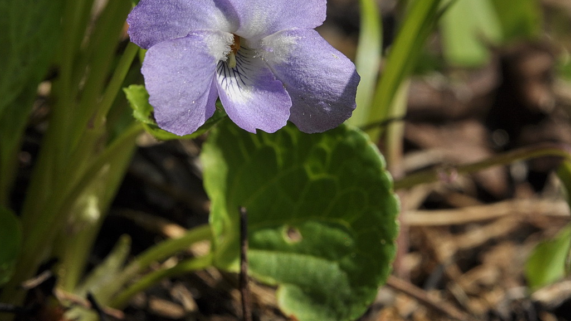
Q: In this image, which is closer: the purple violet petal at pixel (180, 5) or the green stem at pixel (69, 37)?
(A) the green stem
(B) the purple violet petal
A: (B) the purple violet petal
